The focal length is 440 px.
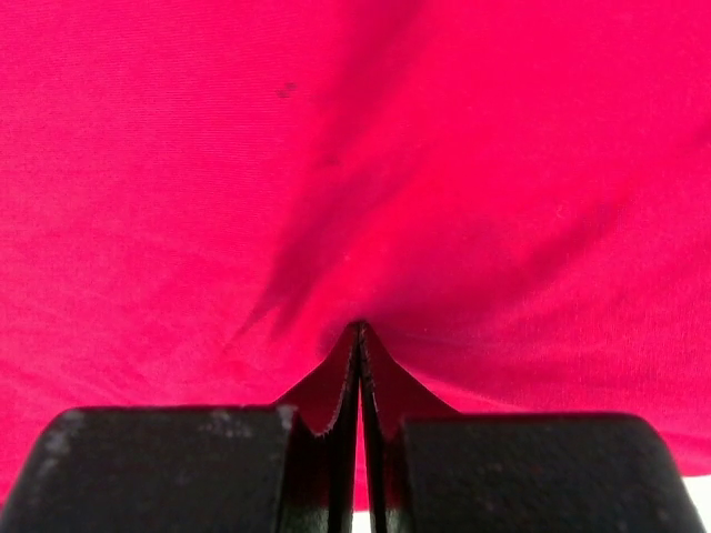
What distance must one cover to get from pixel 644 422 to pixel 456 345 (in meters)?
0.108

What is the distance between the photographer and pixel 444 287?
0.132 meters

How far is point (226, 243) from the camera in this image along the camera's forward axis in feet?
0.454

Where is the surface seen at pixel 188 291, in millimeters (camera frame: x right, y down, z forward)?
(-61, 6, 150)

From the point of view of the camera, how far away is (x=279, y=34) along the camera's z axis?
10.7 cm

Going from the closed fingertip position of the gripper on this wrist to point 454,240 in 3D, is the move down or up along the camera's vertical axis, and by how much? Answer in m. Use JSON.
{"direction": "up", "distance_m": 0.027}

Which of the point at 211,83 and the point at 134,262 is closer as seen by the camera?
the point at 211,83

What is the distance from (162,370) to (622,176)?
0.561ft

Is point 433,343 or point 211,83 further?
point 433,343

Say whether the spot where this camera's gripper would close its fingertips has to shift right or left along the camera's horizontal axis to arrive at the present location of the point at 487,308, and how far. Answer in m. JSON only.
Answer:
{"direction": "right", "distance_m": 0.039}

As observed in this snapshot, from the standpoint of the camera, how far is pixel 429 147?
0.376ft

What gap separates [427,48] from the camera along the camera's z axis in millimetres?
103

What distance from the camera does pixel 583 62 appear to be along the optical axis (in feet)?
0.326

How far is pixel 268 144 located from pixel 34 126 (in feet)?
0.239

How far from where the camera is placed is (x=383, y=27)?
0.102 m

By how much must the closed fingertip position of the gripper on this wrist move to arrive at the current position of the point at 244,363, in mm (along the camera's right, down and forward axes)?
(-43, 16, 14)

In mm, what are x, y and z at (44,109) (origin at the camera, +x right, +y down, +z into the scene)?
(-93, -48, 126)

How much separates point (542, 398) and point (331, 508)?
10.9cm

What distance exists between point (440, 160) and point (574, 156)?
0.111 ft

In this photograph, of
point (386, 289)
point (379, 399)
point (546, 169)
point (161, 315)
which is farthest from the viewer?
point (161, 315)

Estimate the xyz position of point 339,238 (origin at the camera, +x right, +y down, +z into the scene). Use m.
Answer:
(-0.008, -0.011, 0.133)

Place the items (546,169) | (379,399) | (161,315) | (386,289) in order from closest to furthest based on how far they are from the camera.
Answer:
(379,399)
(546,169)
(386,289)
(161,315)

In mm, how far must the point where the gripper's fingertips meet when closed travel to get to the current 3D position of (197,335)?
61

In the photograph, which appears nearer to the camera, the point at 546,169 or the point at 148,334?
the point at 546,169

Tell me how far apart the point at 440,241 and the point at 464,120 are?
34 mm

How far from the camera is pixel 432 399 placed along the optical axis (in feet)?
0.273

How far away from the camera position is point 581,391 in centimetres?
14.3
